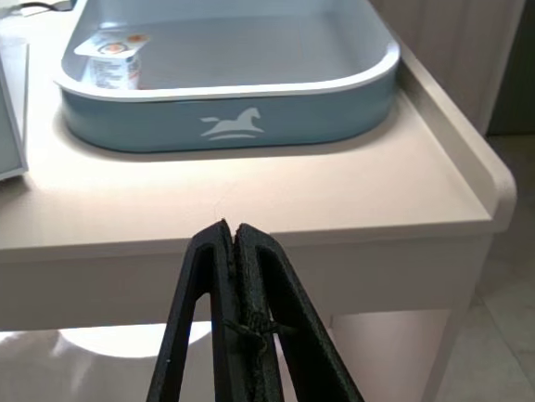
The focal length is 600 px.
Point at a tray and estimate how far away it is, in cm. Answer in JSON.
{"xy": [269, 55], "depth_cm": 72.0}
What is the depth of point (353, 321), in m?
0.87
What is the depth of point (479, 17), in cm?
102.3
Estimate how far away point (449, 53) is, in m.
1.07
